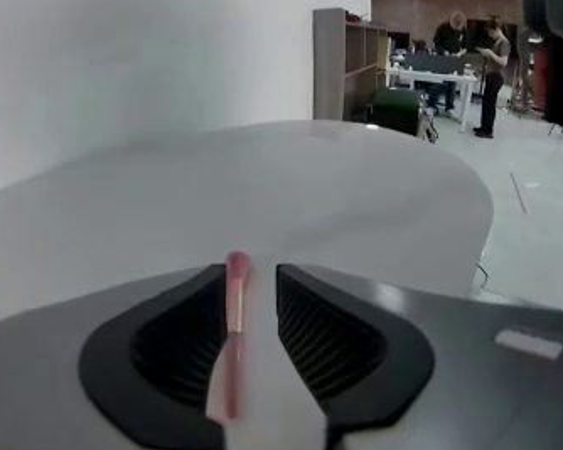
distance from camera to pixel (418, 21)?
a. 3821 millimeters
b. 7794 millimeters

a

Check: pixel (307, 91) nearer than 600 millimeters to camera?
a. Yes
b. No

b

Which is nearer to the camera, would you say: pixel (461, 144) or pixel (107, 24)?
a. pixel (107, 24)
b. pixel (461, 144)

a

